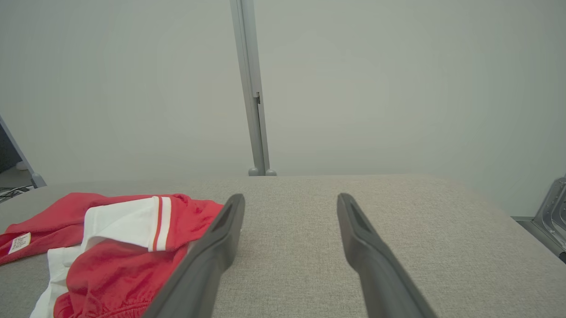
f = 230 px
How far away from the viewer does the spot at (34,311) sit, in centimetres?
Depth: 23.3 cm.
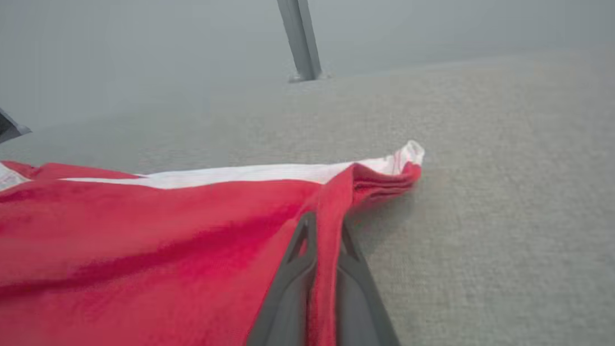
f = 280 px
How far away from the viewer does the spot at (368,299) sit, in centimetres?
Depth: 6.4 cm.
